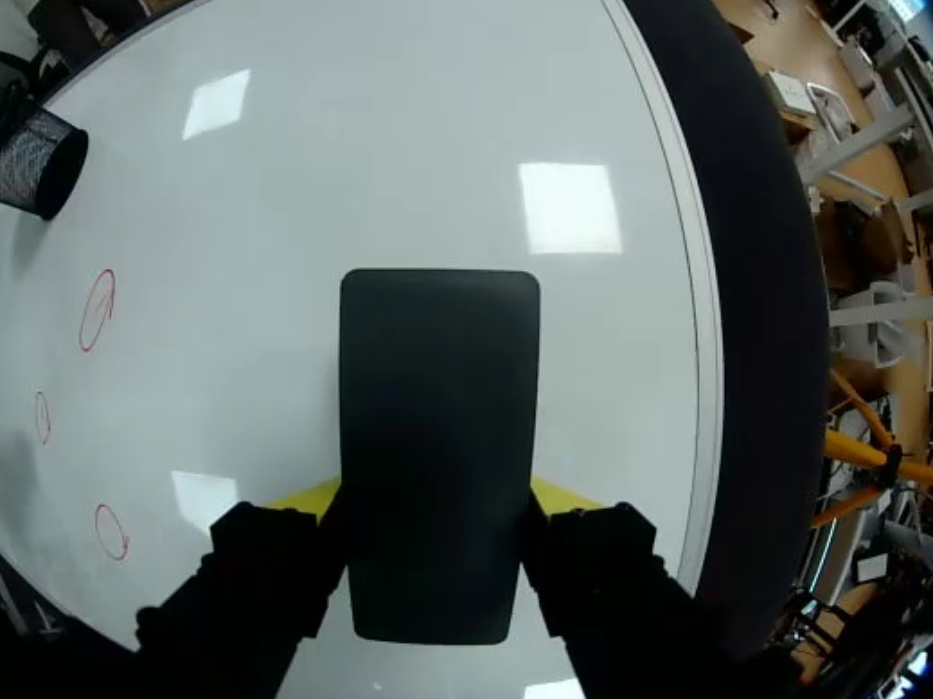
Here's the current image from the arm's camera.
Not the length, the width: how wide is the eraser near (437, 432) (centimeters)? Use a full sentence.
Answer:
To grasp the eraser near (437, 432), the gripper must open about 4.7 cm.
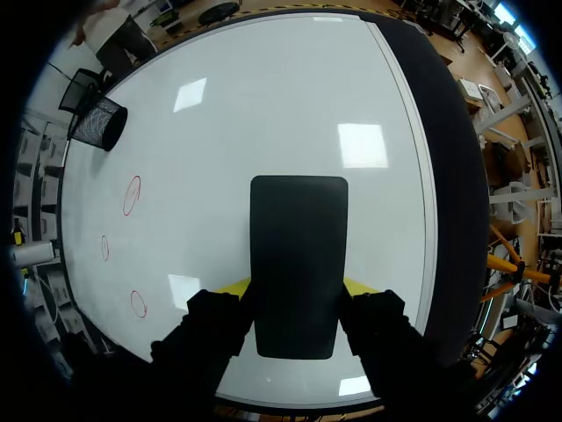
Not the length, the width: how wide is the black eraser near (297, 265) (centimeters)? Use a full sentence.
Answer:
To grasp the black eraser near (297, 265), the gripper must open about 4.8 cm.
